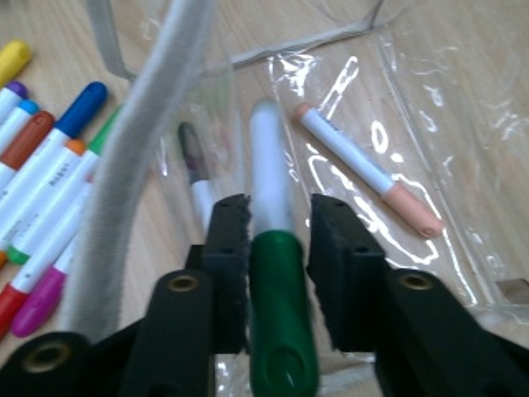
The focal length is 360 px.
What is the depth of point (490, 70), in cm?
29.1
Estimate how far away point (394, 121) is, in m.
0.278
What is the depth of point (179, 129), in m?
0.257
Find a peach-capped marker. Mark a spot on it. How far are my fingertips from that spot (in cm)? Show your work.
Where the fingertips would meet: at (277, 226), depth: about 11.2 cm
Peach-capped marker: at (415, 212), depth: about 25.2 cm
Forward = object depth - fingertip depth = 25.2 - 11.2 = 14.0 cm
Right of the fingertips: about 10.9 cm
Down from the fingertips: about 0.1 cm
Straight-line distance = sqrt(forward^2 + right^2 + down^2) = sqrt(14.0^2 + 10.9^2 + 0.1^2) = 17.7 cm
